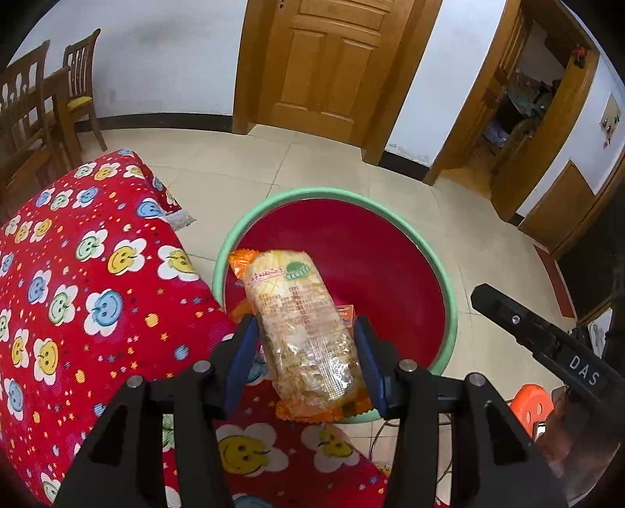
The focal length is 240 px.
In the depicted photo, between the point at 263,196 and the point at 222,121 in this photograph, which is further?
the point at 222,121

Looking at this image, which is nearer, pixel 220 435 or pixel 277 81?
pixel 220 435

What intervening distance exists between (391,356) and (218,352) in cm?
6.7

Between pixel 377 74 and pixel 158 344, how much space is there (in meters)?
1.652

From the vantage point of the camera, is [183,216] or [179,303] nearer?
[179,303]

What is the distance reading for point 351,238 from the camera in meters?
0.317

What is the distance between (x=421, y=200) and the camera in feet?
4.386

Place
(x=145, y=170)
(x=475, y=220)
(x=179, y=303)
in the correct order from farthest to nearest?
1. (x=475, y=220)
2. (x=145, y=170)
3. (x=179, y=303)

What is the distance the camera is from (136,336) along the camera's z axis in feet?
0.384

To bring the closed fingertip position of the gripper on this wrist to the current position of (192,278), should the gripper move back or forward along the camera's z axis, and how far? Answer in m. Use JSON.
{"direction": "forward", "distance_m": 0.023}

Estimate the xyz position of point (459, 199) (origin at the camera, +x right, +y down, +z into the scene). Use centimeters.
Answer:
(111.0, -43.6, 149.4)

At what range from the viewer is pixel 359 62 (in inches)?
42.79

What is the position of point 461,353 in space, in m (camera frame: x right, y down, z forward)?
(0.604, 0.375, 0.764)

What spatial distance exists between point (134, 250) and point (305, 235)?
20.5 centimetres

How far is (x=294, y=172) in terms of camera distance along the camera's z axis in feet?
4.020

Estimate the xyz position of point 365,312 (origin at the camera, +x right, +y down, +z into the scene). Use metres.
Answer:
(0.097, 0.094, 0.406)

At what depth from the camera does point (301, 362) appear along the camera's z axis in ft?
0.318

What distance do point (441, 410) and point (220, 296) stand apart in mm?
183

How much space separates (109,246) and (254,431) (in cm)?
17.9

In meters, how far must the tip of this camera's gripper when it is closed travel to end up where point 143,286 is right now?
0.117

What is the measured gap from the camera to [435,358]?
18.0 cm

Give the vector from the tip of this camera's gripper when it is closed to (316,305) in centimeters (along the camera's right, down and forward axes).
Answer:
(0.4, -1.2, -1.6)

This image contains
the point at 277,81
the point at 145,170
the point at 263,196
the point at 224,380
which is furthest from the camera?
the point at 277,81

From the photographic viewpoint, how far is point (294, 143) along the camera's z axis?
4.658 ft

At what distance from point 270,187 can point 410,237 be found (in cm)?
95.3

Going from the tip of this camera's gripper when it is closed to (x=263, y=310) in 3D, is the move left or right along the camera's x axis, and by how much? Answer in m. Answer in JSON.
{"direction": "left", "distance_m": 0.022}

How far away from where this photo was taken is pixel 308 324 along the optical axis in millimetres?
107
